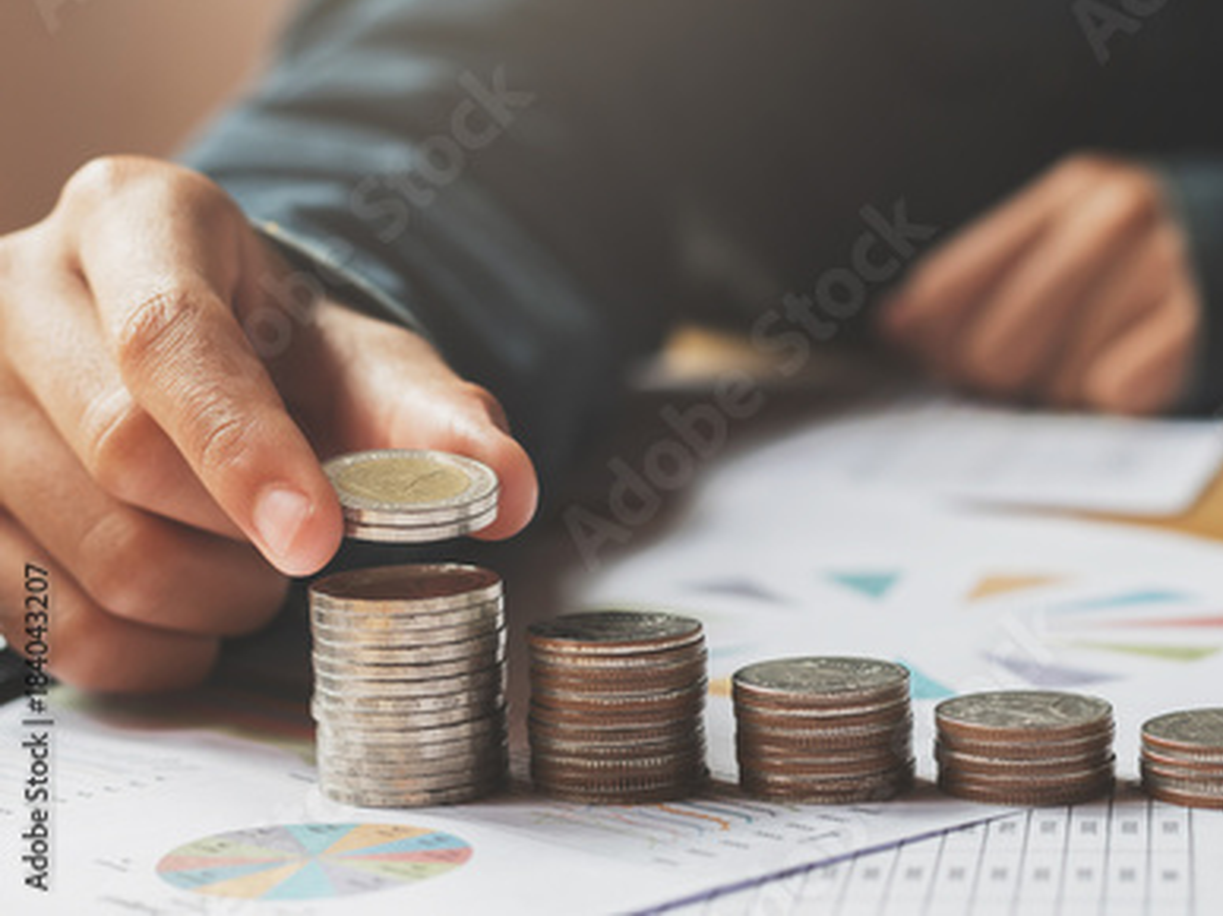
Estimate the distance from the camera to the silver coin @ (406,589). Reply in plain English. Roughly 40.6 centimetres from the viewpoint.
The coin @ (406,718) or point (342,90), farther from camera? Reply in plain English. I'd go with point (342,90).
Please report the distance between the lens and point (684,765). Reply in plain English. Somewhere near 39.9 centimetres.
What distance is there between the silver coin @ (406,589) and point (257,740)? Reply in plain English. It comes to 3.7 centimetres.
